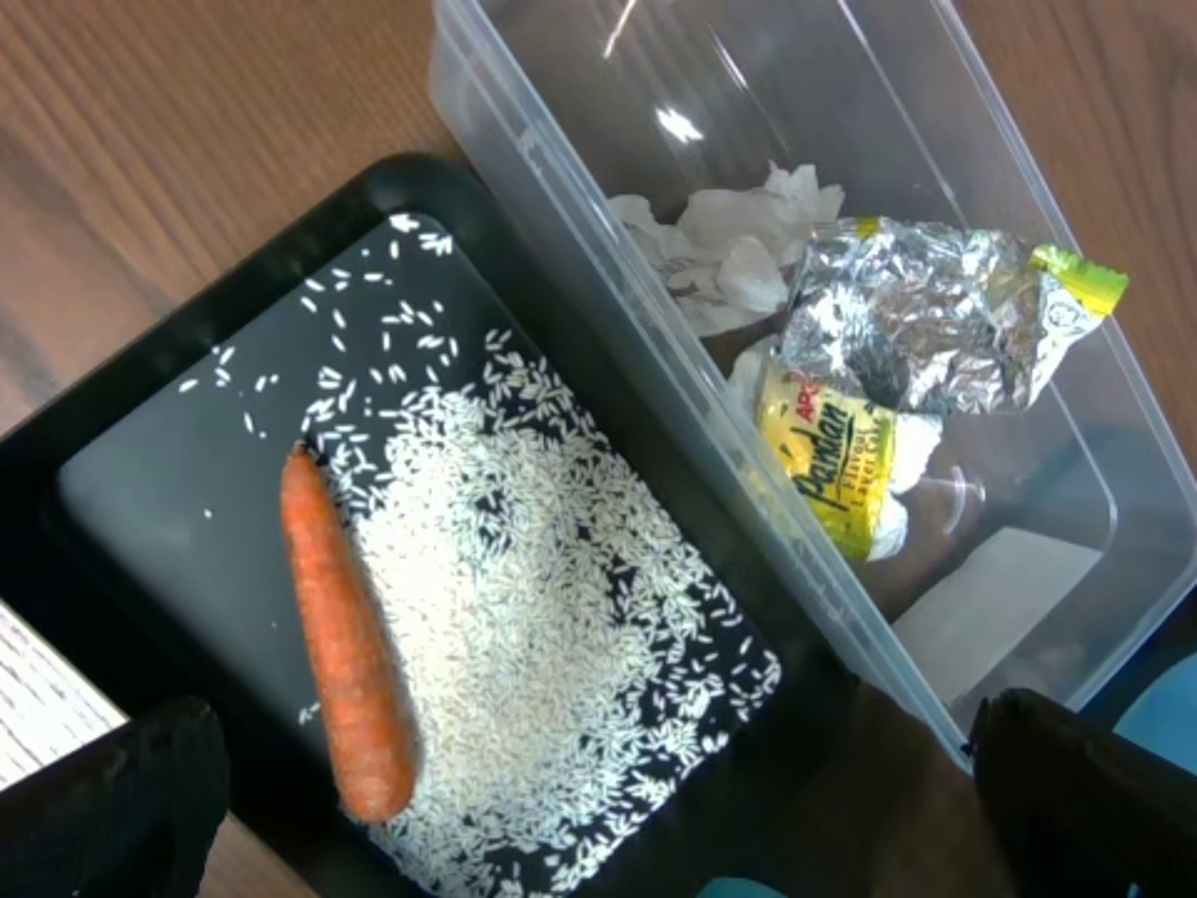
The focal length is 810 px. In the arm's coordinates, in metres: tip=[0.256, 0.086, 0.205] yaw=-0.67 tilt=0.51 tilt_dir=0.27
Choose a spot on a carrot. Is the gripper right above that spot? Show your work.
Carrot: pixel (347, 639)
Where the gripper would land: (407, 514)
Error right in the image ≈ -0.021 m
Error up in the image ≈ -0.040 m
Image right, in the arm's axes = (cos(yaw), sin(yaw)) = (cos(-0.67), sin(-0.67)) = (0.784, -0.621)
Image up, in the arm's axes = (-sin(yaw), cos(yaw)) = (0.621, 0.784)
Move = error right · image right + error up · image up = -0.021 · (0.784, -0.621) + (-0.040) · (0.621, 0.784) = (-0.041, -0.018) m
New position = tip + move = (0.256, 0.086) + (-0.041, -0.018) = (0.215, 0.068) m
Length of the move = √((-0.041)² + (-0.018)²) = 0.045 m
Lined up (within 0.02 m)? 0.045 ≥ 0.02, so no
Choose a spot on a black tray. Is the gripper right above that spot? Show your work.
Black tray: pixel (153, 657)
Where the gripper would land: (407, 514)
Error right in the image ≈ -0.084 m
Error up in the image ≈ -0.046 m
Image right, in the arm's axes = (cos(yaw), sin(yaw)) = (cos(-0.67), sin(-0.67)) = (0.784, -0.621)
Image up, in the arm's axes = (-sin(yaw), cos(yaw)) = (0.621, 0.784)
Move = error right · image right + error up · image up = -0.084 · (0.784, -0.621) + (-0.046) · (0.621, 0.784) = (-0.094, 0.016) m
New position = tip + move = (0.256, 0.086) + (-0.094, 0.016) = (0.162, 0.102) m
Length of the move = √((-0.094)² + 0.016²) = 0.095 m
Lined up (within 0.02 m)? 0.095 ≥ 0.02, so no
